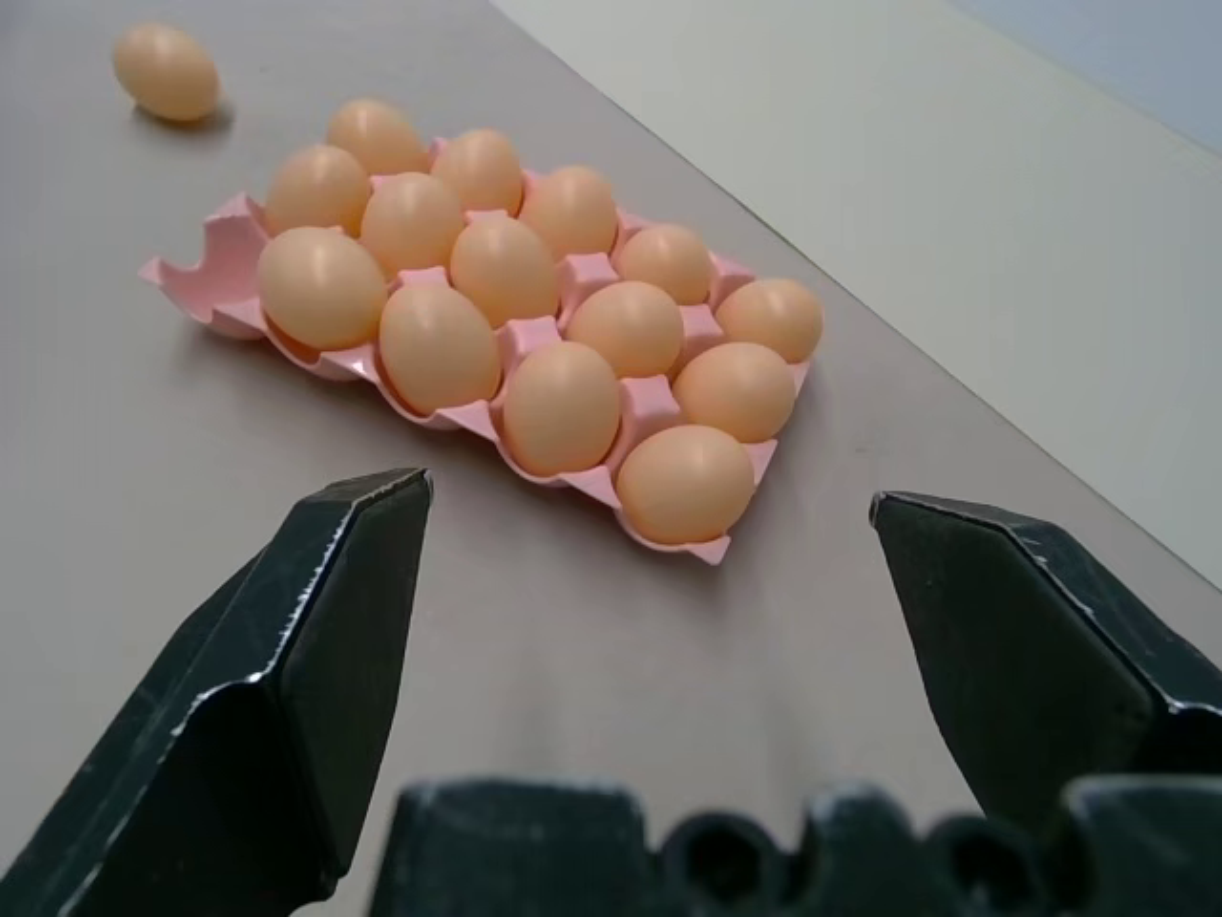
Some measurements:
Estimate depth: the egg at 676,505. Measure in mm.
~236 mm.
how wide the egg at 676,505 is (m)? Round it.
~0.04 m.
